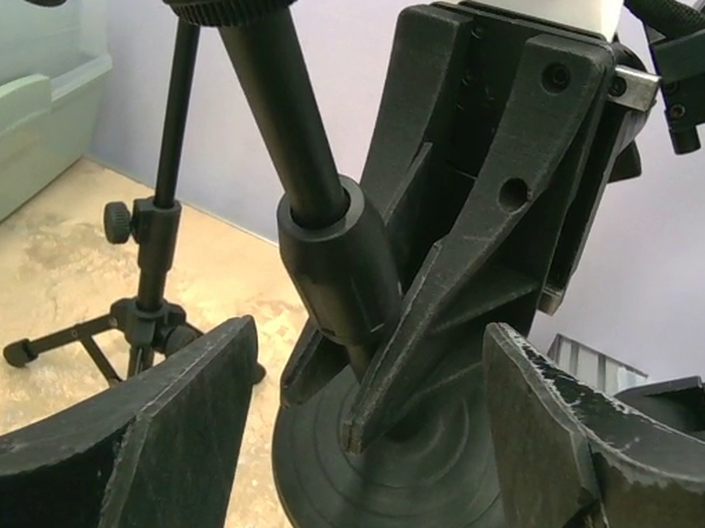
- Euclidean distance, fingertips → the small tripod support at [151, 306]? Roughly is fine.
- ~0.23 m
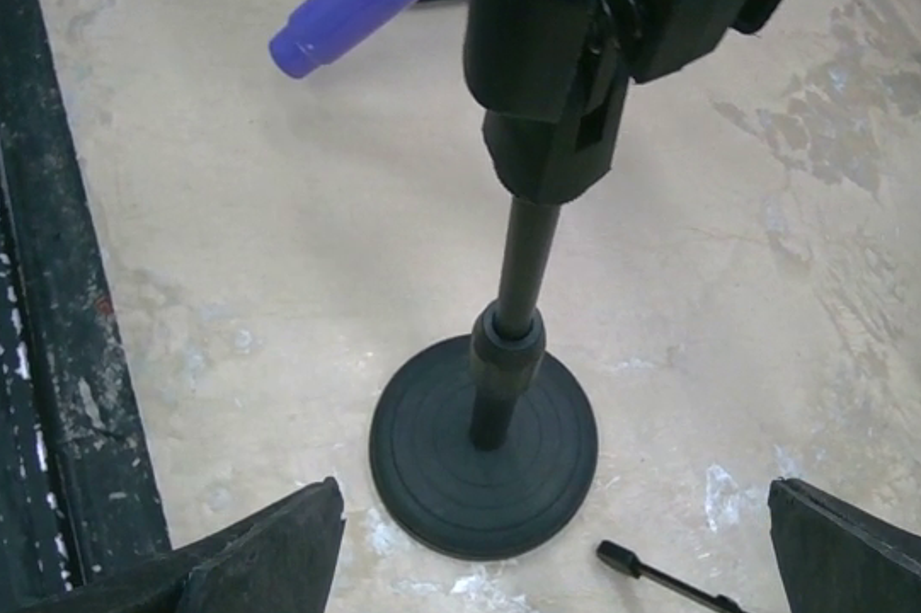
- Euclidean distance, fingertips → the black round-based mic support at [484, 445]? Roughly is fine.
- ~0.20 m
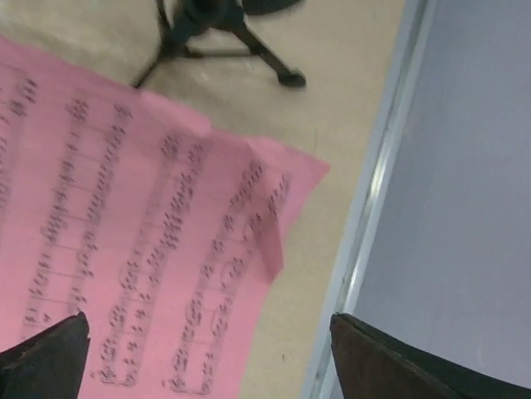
- Euclidean distance, fingertips → the red sheet at [6, 199]? Roughly is fine.
- ~0.17 m
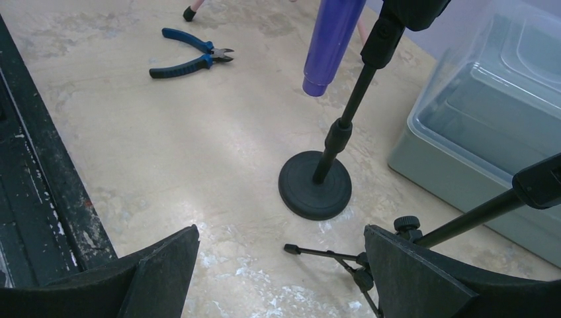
- Euclidean distance, fingertips → the black round-based mic support at [314, 192]? Roughly is fine.
- ~0.27 m
